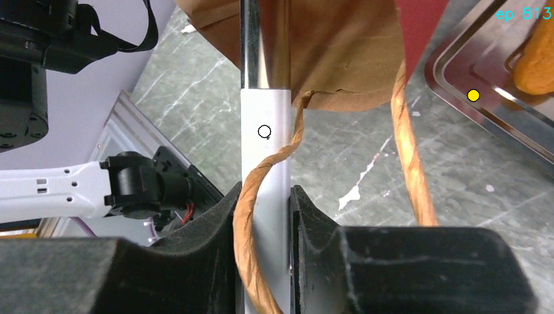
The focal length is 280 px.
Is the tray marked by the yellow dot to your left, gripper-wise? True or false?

False.

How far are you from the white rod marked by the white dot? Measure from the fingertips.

44 millimeters.

